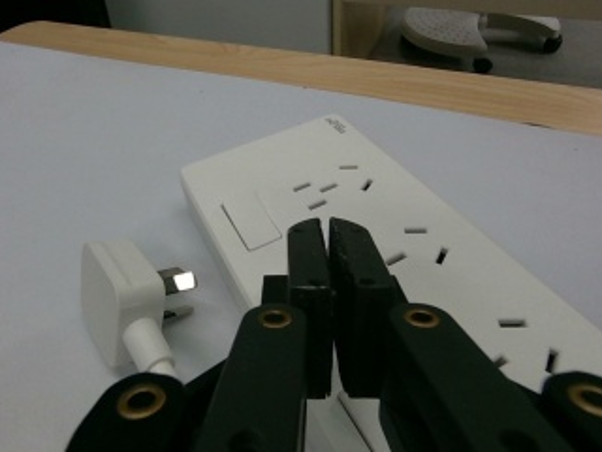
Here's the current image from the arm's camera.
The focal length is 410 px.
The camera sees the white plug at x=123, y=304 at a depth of 12cm.
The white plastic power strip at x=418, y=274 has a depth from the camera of 14cm.
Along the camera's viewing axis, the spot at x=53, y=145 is 25cm out.
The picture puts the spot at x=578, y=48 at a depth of 162cm.
